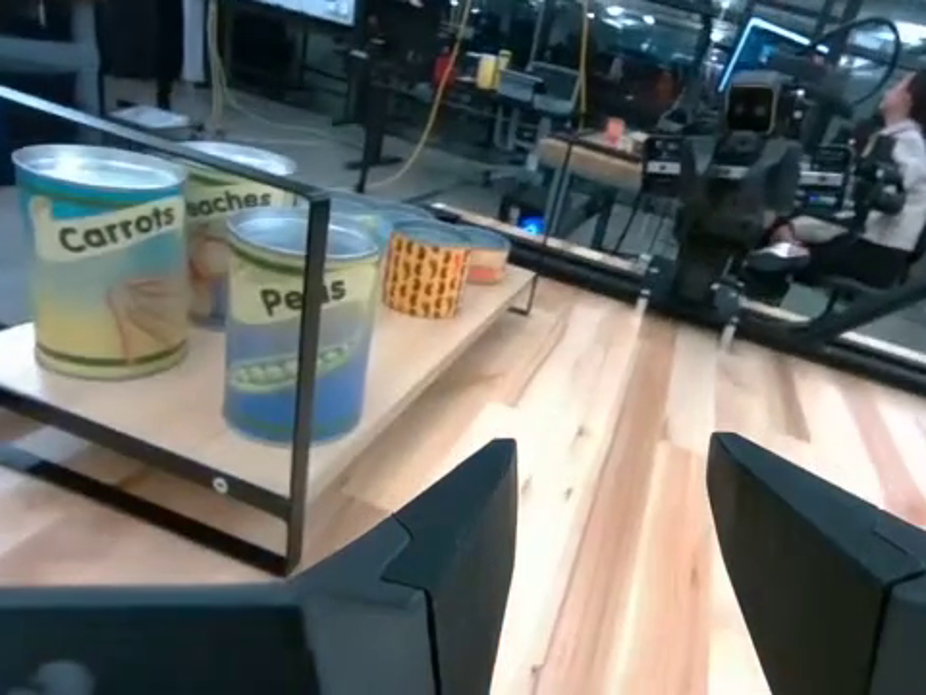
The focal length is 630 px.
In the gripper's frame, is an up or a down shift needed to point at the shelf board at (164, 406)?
Down
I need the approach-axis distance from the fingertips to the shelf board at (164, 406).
18.1 cm
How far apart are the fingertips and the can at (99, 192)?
28.4 cm
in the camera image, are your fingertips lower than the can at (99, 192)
Yes
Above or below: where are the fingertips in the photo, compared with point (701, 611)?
Above
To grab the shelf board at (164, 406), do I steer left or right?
Left
